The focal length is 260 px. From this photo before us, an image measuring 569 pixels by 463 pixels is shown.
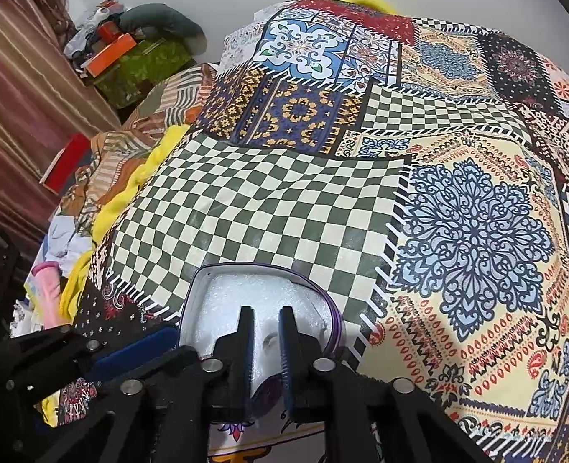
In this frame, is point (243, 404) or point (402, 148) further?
point (402, 148)

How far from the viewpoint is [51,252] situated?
53.5 cm

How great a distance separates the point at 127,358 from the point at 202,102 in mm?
780

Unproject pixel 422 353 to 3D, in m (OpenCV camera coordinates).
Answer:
(0.079, 0.066, 0.118)

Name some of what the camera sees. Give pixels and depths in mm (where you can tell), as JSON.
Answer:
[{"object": "small silver ring", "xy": [270, 340]}, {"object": "patchwork bedspread", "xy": [471, 235], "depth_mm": 141}, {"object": "green box", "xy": [136, 63], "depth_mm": 959}]

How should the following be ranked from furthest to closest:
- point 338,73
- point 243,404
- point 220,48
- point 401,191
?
point 220,48 → point 338,73 → point 401,191 → point 243,404

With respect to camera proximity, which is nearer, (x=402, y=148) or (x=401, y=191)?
(x=401, y=191)

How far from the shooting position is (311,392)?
0.067m

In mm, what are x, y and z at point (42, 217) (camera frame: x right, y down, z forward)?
(-1432, -121, 1030)

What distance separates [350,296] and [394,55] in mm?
387

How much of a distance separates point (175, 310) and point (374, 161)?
0.212 m

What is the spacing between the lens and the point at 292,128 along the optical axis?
280 mm

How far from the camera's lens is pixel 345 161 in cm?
23.1

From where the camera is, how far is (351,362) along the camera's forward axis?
0.133 m

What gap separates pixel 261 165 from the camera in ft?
0.786

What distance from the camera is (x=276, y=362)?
12.0 centimetres

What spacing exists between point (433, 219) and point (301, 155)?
0.462 feet

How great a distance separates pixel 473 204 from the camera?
5.93 inches
